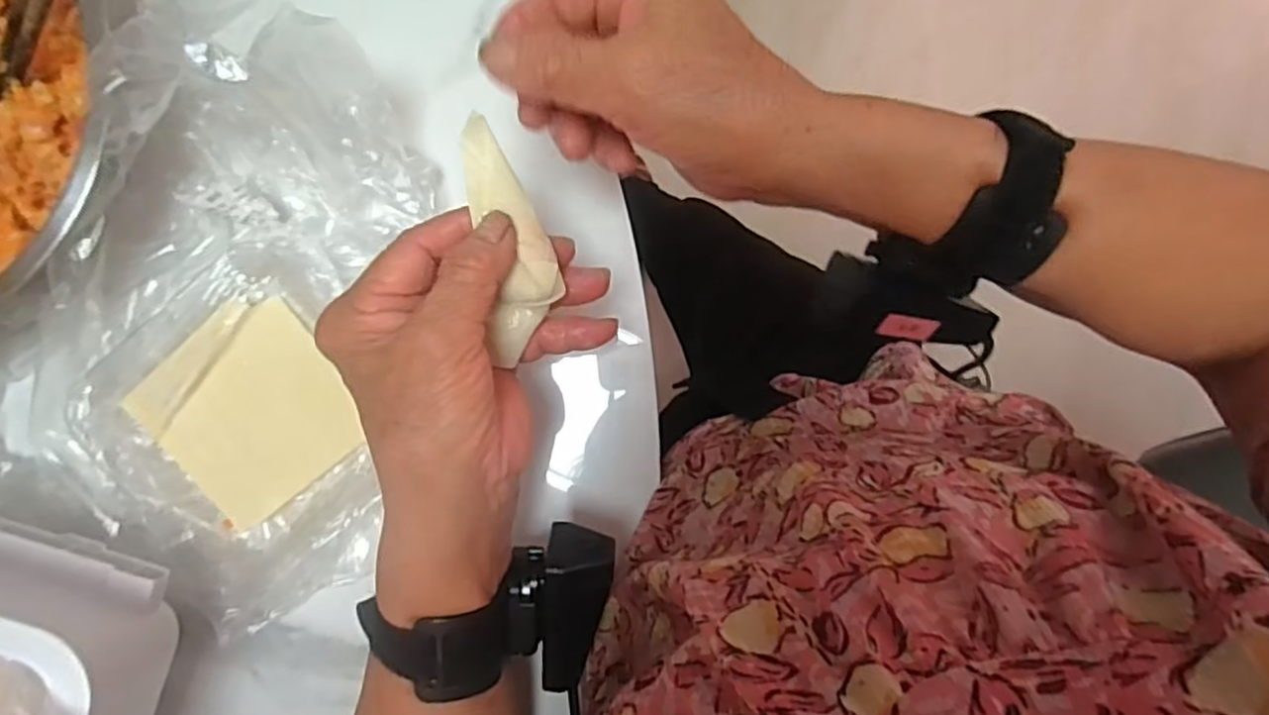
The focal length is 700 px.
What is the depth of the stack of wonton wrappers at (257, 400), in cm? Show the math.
Opposite edges: (190, 335), (319, 478)
Real span ~ 9.7 cm
Span in the image = sqrt((319 - 190)**2 + (478 - 335)**2) = 193 px
Depth = focal length * real span / span in the image = 700 * 9.7 / 193 = 35.2 cm
